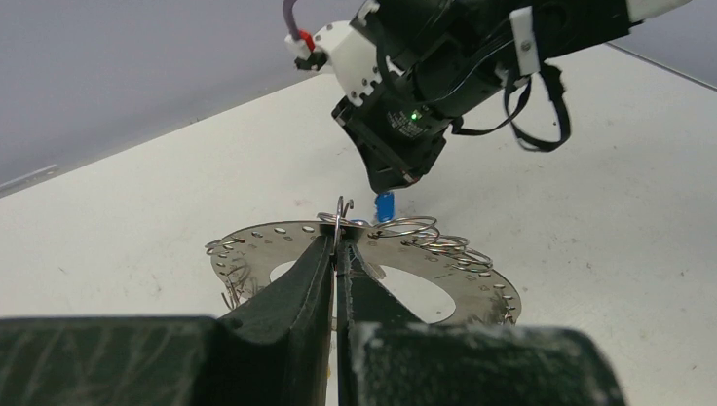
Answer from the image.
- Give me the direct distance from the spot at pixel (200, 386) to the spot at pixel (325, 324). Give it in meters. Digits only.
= 0.077
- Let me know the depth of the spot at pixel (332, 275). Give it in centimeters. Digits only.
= 12.6
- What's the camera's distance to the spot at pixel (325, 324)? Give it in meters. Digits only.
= 0.110
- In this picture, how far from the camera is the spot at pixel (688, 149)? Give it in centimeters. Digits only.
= 55.9
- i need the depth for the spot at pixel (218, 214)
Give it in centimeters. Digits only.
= 54.0
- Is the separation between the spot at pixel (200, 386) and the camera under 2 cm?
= No.
